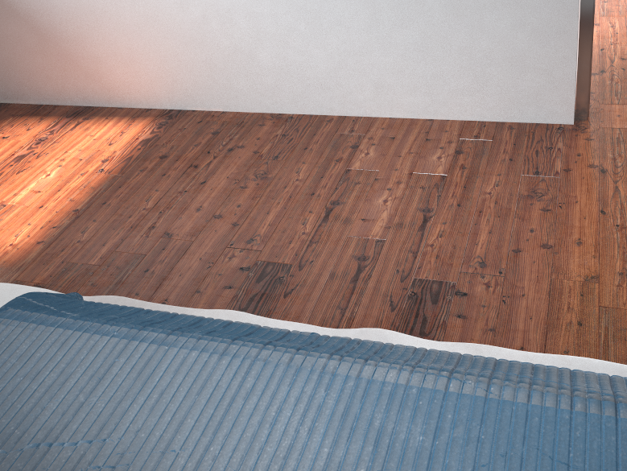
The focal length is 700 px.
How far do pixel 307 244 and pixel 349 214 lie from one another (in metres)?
0.21

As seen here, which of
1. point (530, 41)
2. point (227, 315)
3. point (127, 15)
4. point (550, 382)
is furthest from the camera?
point (127, 15)

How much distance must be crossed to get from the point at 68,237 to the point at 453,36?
1.66 m

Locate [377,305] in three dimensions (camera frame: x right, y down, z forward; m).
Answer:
(0.19, 0.20, 2.12)

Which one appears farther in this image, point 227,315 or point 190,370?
point 227,315

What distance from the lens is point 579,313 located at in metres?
1.97

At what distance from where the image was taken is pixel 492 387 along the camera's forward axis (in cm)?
145

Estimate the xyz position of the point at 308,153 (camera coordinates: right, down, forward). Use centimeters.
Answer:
(-2, -34, 289)

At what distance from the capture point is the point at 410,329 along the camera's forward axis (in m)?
2.02

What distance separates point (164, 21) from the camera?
3.12 metres

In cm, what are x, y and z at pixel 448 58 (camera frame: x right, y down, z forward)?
(55, -72, 277)

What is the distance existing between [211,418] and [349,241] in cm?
101

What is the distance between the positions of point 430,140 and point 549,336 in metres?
1.13

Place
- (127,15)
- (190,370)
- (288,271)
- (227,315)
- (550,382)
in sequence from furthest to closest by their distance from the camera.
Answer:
(127,15), (288,271), (227,315), (190,370), (550,382)

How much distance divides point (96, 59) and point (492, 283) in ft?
7.44

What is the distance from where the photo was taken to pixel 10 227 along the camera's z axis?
9.07 feet

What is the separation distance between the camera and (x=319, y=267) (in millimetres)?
2295

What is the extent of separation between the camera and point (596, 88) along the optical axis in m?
2.98

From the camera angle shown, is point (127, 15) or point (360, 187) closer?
point (360, 187)

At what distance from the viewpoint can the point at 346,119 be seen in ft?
10.1

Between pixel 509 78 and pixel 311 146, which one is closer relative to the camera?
pixel 509 78

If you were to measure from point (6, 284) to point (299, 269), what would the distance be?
0.99 meters

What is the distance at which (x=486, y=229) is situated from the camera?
7.62 ft
